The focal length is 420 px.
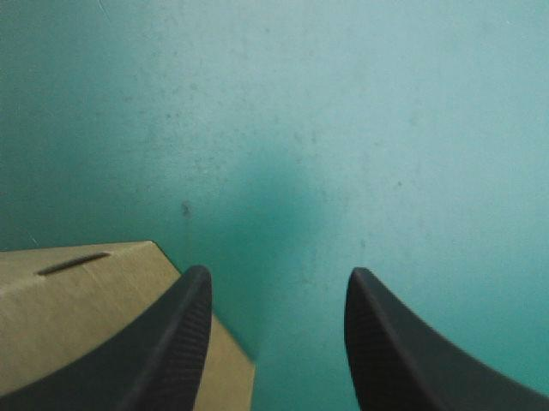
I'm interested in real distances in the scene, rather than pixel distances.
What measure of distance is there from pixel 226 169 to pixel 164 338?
186 mm

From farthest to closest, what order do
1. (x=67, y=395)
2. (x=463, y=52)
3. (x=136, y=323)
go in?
1. (x=463, y=52)
2. (x=136, y=323)
3. (x=67, y=395)

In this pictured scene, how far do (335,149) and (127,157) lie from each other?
129mm

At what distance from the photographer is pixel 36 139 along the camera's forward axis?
0.262 metres

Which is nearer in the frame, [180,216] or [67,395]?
[67,395]

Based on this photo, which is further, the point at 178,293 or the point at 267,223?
the point at 267,223

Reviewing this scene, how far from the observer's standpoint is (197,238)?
265 mm

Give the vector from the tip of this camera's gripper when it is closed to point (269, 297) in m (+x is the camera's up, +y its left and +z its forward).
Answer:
(-0.038, 0.004, 0.145)

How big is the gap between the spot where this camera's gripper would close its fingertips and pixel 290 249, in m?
0.143

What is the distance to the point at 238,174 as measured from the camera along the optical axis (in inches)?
10.35

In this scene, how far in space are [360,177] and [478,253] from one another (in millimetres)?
86

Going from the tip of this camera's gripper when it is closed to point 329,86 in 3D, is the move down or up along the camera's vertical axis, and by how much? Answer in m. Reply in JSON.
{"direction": "up", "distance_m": 0.092}

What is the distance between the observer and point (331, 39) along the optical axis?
25.6cm

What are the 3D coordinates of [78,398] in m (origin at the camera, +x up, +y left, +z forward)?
(-0.030, 0.028, 0.060)

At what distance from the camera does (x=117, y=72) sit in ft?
0.849

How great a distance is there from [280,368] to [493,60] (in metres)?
0.230

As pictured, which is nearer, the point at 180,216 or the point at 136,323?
the point at 136,323

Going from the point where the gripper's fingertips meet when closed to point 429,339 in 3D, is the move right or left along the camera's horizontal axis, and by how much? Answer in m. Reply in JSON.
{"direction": "right", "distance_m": 0.029}

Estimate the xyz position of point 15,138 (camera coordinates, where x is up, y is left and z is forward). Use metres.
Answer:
(0.029, 0.158, 0.262)

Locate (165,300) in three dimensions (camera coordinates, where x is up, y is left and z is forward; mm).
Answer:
(-26, 25, 97)

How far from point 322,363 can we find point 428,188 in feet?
0.420

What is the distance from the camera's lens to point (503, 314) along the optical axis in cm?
26.6

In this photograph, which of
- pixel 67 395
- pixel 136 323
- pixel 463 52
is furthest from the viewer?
pixel 463 52

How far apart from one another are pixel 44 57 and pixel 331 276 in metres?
0.221

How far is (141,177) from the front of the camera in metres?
0.263

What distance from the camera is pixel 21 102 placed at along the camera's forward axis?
0.855ft

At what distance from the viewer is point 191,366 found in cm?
10.0
